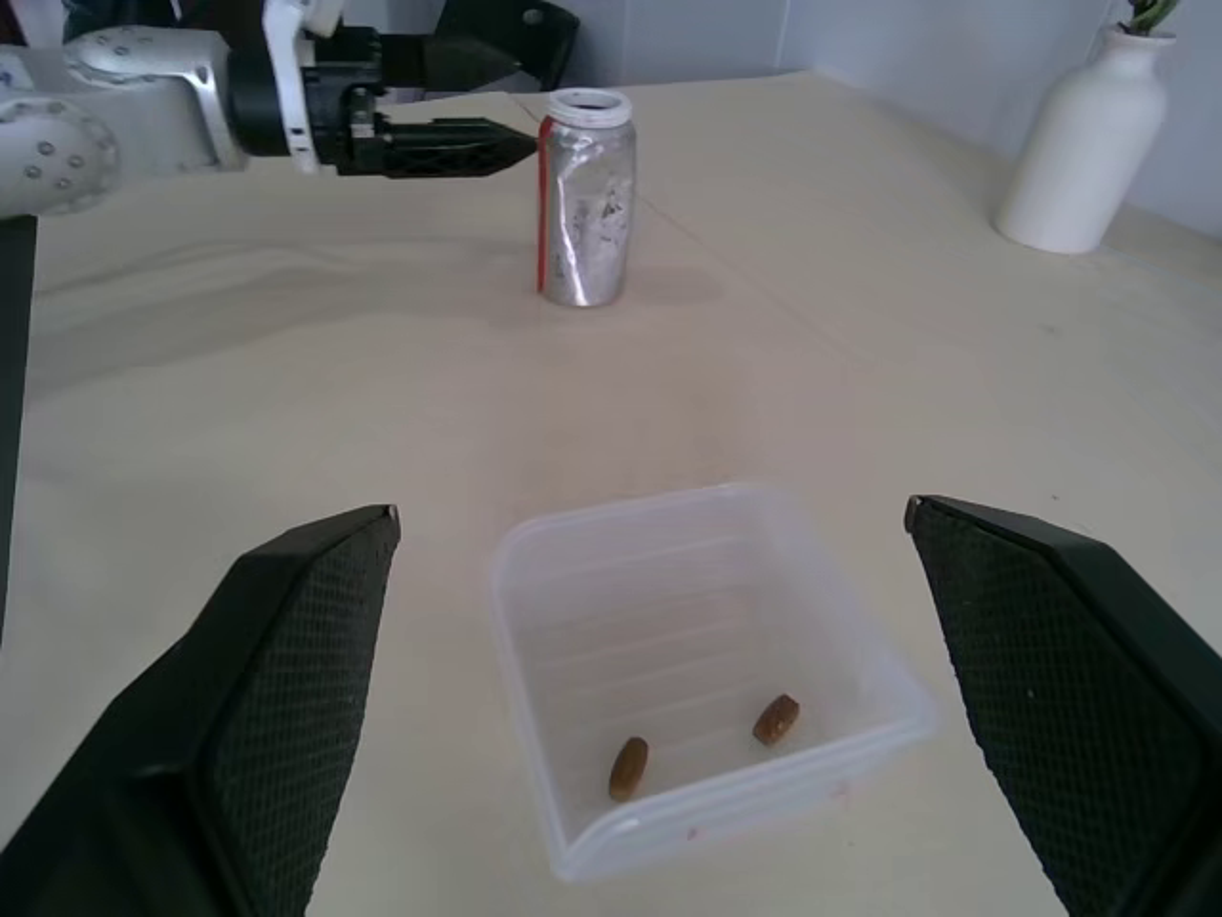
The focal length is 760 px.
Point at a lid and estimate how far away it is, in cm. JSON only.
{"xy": [596, 109], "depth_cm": 38.2}
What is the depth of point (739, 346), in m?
0.420
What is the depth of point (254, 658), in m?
0.063
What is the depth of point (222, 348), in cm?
38.3
